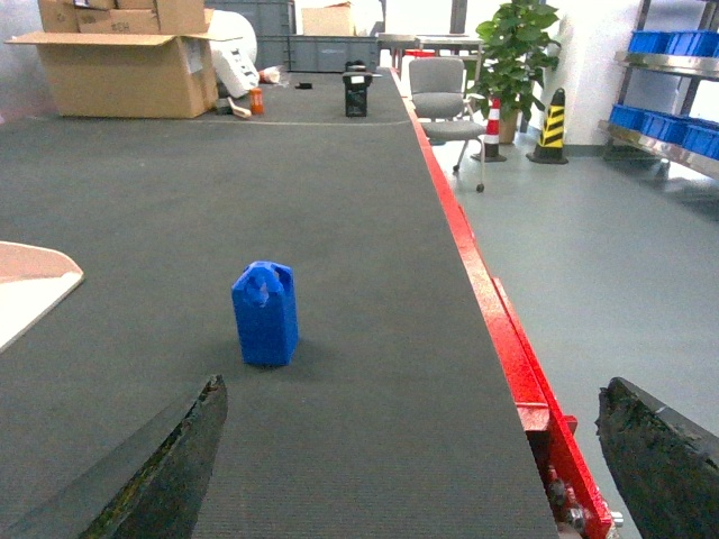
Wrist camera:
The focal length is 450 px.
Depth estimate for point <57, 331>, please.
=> Roughly 18.5 inches.
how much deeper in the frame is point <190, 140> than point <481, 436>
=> 34.3 inches more distance.
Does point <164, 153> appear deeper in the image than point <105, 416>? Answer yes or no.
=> yes
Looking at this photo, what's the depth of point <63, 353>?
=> 17.4 inches.
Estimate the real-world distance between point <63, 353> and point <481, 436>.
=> Best guess: 15.9 inches.
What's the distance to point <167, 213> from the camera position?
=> It's 30.4 inches away.
